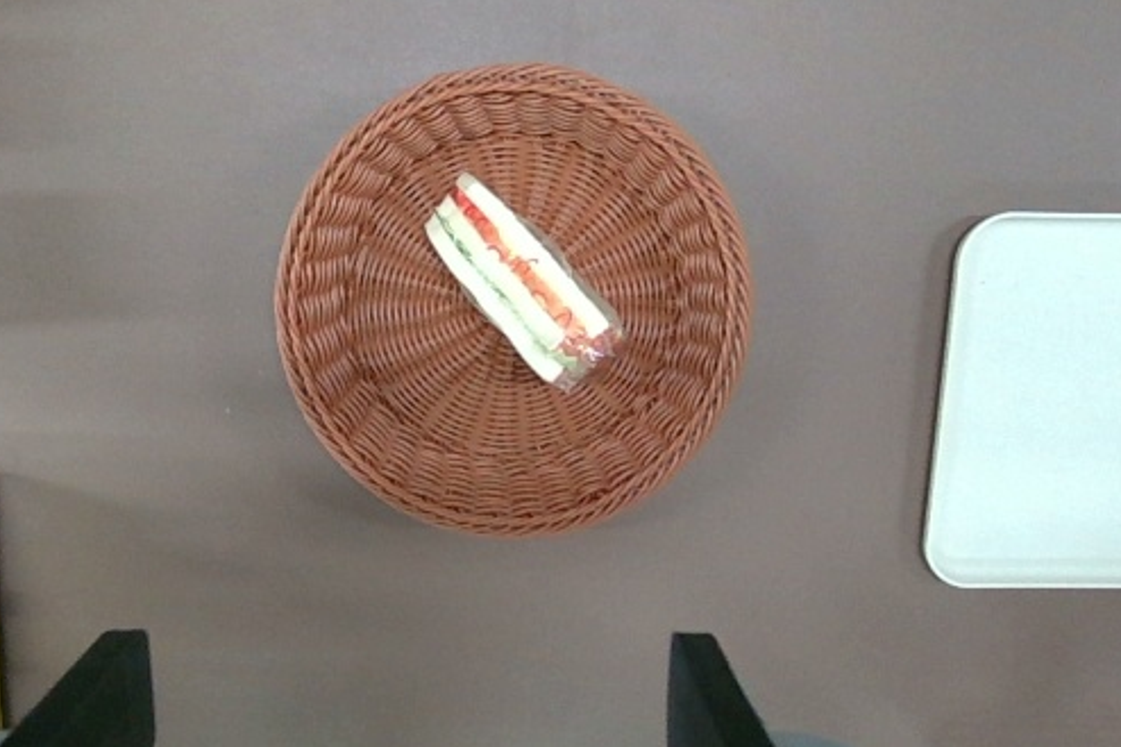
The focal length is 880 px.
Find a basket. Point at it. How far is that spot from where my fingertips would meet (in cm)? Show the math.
Where the fingertips would meet: pixel (417, 646), depth: about 16.3 cm
Basket: pixel (414, 391), depth: about 59.5 cm
Ahead = object depth - fingertip depth = 59.5 - 16.3 = 43.2 cm
Right of the fingertips: about -3.4 cm
Down from the fingertips: about -3.4 cm
Straight-line distance = sqrt(ahead^2 + right^2 + down^2) = sqrt(43.2^2 + (-3.4)^2 + (-3.4)^2) = 43.5 cm
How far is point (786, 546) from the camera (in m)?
0.631
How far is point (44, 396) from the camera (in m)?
0.613
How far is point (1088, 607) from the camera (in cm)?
63.9
